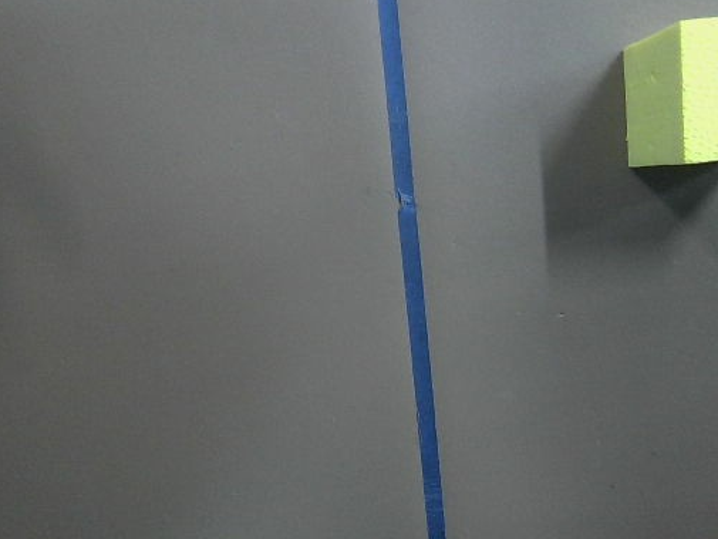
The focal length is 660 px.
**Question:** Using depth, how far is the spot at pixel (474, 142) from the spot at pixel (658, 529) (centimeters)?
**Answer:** ~23.8 centimetres

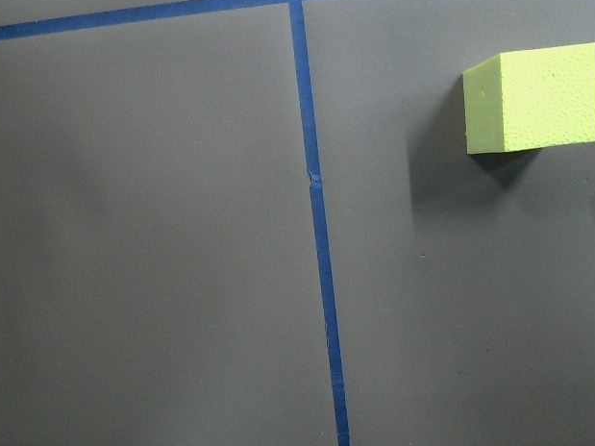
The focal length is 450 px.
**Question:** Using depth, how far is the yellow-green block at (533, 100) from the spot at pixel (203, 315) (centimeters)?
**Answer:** ~27.5 centimetres

